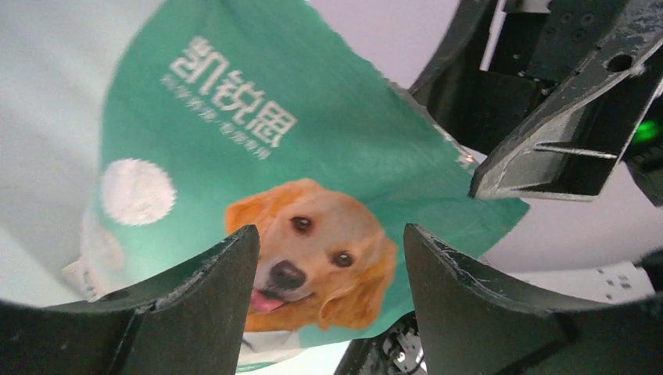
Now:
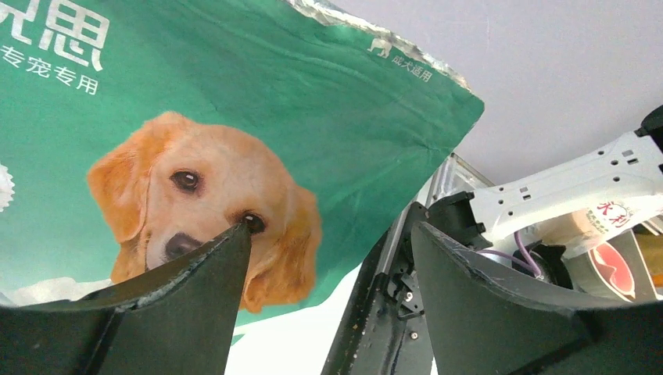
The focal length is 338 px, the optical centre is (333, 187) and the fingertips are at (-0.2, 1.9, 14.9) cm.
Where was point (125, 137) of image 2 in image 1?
[268, 188]
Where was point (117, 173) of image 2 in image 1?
[250, 210]
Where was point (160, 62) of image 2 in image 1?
[316, 149]
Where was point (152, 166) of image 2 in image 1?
[280, 210]
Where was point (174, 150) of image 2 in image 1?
[300, 203]
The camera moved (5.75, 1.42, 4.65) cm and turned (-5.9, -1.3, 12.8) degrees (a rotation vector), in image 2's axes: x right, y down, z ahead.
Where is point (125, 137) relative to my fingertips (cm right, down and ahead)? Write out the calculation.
In image 1: (268, 188)
Lens distortion: small
With the camera's turn undone = (268, 188) rotated by (5.9, 1.3, -12.8) degrees = (274, 167)
Disparity in x = 274 - 125 = 149 px
Pixels from centre = 274 - 333 = -59 px
Depth = (focal length × move right - pixels from centre × move ahead) / disparity = (338 × 5.75 - (-59) × 4.65) / 149 = (1943.5 - (-274.35)) / 149 = 2217.85 / 149 = 14.9 cm
Right of the camera = (x - centre x) × depth / focal length = (125 - 333) × 14.9 / 338 = -9.2 cm
Down from the camera = (y - centre y) × depth / focal length = (137 - 187) × 14.9 / 338 = -2.2 cm
Offset = (right, down, depth) - fingertips = (-9.2, -2.2, 14.9) - (-0.2, 1.9, 14.9) = (-9.0, -4.1, 0.0) cm
Would closing now pinch that exact spot? no
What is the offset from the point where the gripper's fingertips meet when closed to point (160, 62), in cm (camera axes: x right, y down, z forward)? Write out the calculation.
In image 1: (316, 149)
Lens distortion: small
With the camera's turn undone = (316, 149) rotated by (5.9, 1.3, -12.8) degrees = (311, 118)
Disparity in x = 311 - 160 = 151 px
Pixels from centre = 311 - 333 = -22 px
Depth = (focal length × move right - pixels from centre × move ahead) / disparity = (338 × 5.75 - (-22) × 4.65) / 151 = (1943.5 - (-102.3)) / 151 = 2045.8 / 151 = 13.5 cm
Right of the camera = (x - centre x) × depth / focal length = (160 - 333) × 13.5 / 338 = -6.9 cm
Down from the camera = (y - centre y) × depth / focal length = (62 - 187) × 13.5 / 338 = -5.0 cm
Offset = (right, down, depth) - fingertips = (-6.9, -5.0, 13.5) - (-0.2, 1.9, 14.9) = (-6.7, -6.9, -1.4) cm
Would closing now pinch that exact spot? no
